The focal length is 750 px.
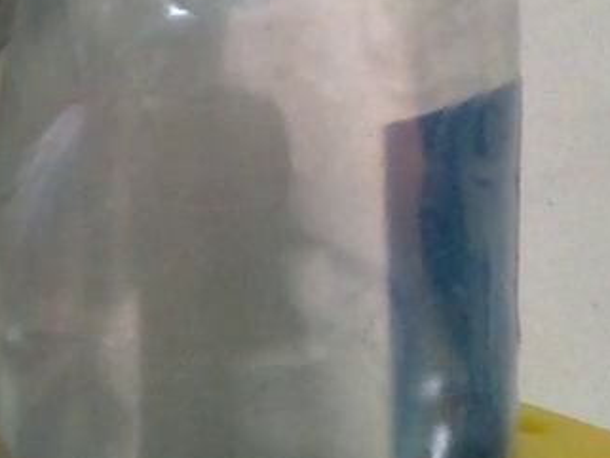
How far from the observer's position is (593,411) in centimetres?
12.2

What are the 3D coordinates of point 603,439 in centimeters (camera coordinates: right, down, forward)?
(3.0, 2.1, 8.1)

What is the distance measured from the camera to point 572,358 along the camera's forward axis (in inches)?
4.80

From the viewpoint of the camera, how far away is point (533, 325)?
0.121 meters

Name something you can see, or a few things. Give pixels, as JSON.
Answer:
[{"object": "clear blue-labelled plastic bottle", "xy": [253, 230]}]

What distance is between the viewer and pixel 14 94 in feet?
0.342

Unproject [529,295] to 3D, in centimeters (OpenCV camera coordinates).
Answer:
(3.4, 1.0, 12.1)

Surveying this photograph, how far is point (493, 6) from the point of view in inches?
4.63

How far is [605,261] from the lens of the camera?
0.123 meters

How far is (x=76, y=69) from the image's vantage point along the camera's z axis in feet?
0.319

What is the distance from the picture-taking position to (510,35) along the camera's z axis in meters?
0.119
